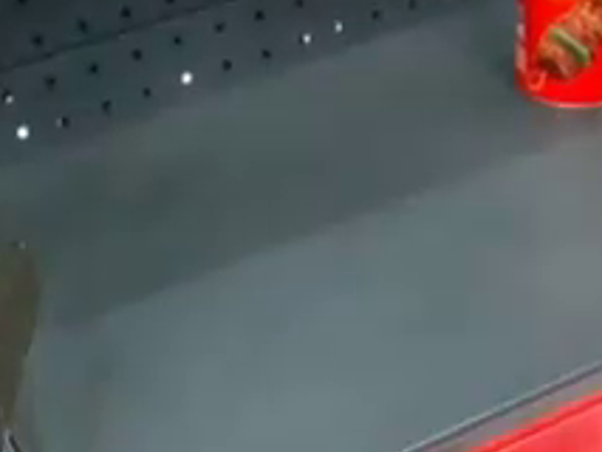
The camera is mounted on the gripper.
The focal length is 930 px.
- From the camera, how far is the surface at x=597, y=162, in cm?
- 46.1 centimeters.
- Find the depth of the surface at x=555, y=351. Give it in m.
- 0.367 meters.
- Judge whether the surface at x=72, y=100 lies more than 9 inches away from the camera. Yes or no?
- Yes.
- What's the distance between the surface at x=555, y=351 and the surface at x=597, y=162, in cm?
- 13.3 centimeters.
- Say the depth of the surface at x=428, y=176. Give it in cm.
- 47.2 centimeters.
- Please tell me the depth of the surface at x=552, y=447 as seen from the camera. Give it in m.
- 0.340 meters.
